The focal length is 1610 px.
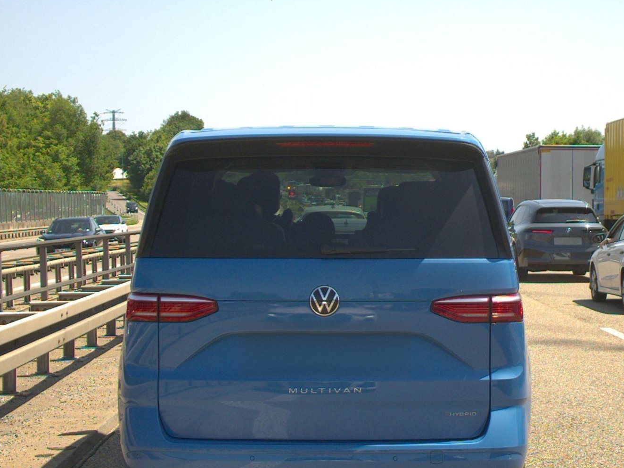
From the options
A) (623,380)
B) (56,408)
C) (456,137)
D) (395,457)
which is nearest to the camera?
(395,457)

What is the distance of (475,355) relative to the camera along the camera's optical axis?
6991 mm

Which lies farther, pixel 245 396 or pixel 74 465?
pixel 74 465

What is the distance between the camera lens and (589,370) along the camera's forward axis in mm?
14906

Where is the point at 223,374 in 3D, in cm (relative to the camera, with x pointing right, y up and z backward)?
(-39, -61, -703)

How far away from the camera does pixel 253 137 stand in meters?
7.68

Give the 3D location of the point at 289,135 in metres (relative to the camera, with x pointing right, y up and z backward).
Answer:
(-0.11, 0.45, -7.43)

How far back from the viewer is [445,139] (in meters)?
7.34

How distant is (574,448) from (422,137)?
324 cm

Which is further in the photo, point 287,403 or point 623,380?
point 623,380

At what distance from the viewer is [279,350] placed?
7.00m

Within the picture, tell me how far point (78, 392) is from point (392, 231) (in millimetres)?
5759

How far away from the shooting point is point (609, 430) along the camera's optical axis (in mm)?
11031

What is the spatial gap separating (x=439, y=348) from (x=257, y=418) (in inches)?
33.2

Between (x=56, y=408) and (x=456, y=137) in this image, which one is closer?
(x=456, y=137)

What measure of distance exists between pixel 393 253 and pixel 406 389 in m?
0.61

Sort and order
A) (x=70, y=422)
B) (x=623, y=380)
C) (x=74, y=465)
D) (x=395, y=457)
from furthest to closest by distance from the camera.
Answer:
1. (x=623, y=380)
2. (x=70, y=422)
3. (x=74, y=465)
4. (x=395, y=457)

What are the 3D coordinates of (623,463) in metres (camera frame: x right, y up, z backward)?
(1.86, -1.36, -9.60)

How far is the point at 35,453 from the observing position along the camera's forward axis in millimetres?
9476

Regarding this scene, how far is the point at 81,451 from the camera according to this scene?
31.1 ft

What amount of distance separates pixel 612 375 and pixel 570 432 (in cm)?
364

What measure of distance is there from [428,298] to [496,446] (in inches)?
27.5

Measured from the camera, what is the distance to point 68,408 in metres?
11.4
